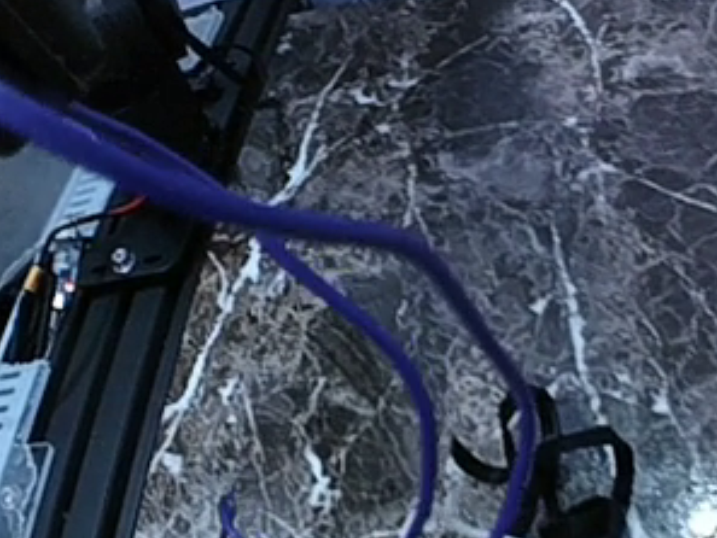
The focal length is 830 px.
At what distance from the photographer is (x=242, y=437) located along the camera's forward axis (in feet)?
1.14

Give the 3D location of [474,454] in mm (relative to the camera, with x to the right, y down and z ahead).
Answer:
(44, 70, 305)

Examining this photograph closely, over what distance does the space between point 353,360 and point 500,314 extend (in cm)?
6.6

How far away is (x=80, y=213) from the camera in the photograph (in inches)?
19.59

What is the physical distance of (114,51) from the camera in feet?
1.29

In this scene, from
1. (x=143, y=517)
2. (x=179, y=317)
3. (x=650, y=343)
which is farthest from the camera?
(x=179, y=317)

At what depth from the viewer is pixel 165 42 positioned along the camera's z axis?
0.41 meters

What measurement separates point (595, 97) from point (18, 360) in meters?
0.34

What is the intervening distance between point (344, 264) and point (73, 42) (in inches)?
12.98

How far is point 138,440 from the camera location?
14.34 inches

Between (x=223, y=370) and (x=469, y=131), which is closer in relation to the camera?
(x=223, y=370)

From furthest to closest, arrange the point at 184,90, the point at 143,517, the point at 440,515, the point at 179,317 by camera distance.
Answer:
the point at 184,90
the point at 179,317
the point at 143,517
the point at 440,515

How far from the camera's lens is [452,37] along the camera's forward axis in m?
0.51

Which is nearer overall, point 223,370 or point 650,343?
point 650,343

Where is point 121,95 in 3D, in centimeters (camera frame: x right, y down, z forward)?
(-12.7, -9.4, 42.8)

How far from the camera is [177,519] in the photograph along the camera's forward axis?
32.9cm

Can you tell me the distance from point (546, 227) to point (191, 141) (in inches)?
8.35

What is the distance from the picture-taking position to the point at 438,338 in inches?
13.70

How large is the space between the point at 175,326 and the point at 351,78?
0.20 m

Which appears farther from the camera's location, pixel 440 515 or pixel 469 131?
pixel 469 131

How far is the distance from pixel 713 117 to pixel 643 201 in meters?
0.07

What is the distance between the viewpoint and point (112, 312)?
0.43m

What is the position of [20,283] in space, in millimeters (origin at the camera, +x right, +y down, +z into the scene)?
(-203, 4, 471)
